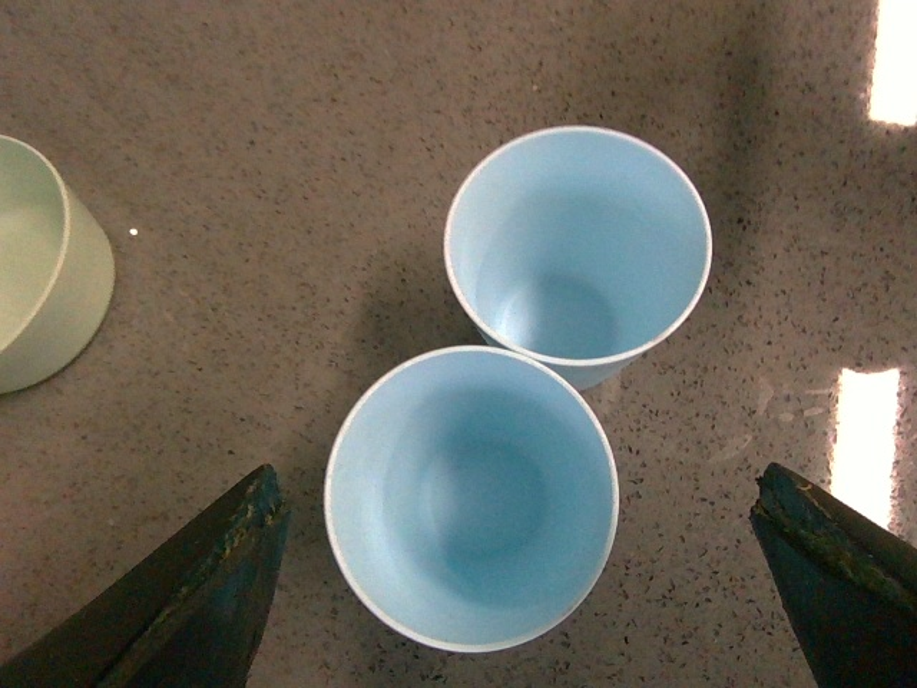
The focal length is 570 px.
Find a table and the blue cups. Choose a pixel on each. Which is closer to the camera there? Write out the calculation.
Table: at (288, 116), depth ≈ 28.8 cm
Blue cups: at (473, 495), depth ≈ 22.5 cm
Comparison: 22.5 < 28.8
Closer to the camera: blue cups
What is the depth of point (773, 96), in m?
0.265
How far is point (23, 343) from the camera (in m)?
0.222
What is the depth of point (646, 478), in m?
0.222
